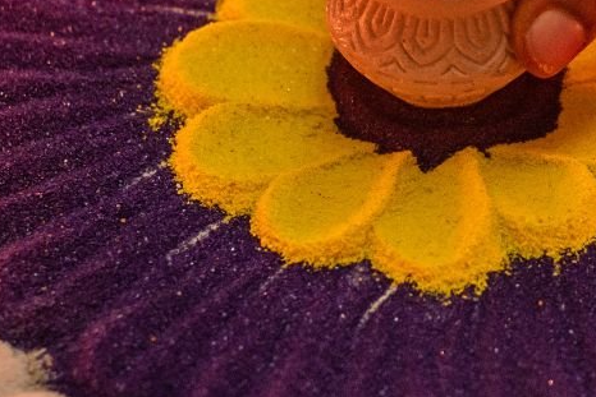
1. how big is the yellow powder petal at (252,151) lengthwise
5.0 cm
